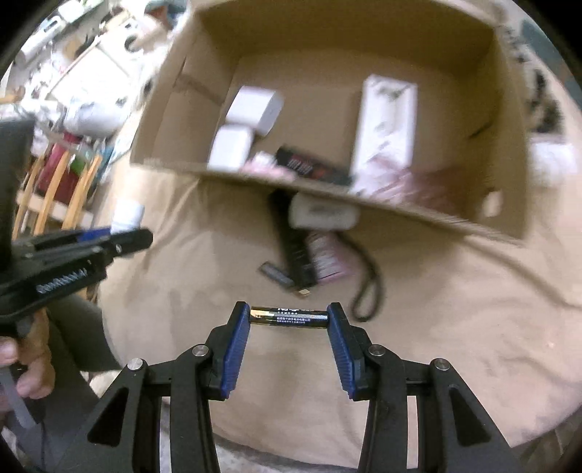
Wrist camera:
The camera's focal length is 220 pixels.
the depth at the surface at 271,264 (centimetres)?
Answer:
18.2 centimetres or so.
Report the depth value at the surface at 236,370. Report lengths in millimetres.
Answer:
The surface at 236,370 sits about 82 millimetres away.
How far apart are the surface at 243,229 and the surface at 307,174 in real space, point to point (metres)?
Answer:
approx 0.074 metres
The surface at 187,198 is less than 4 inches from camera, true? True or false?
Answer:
false
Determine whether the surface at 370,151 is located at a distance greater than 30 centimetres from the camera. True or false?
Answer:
false
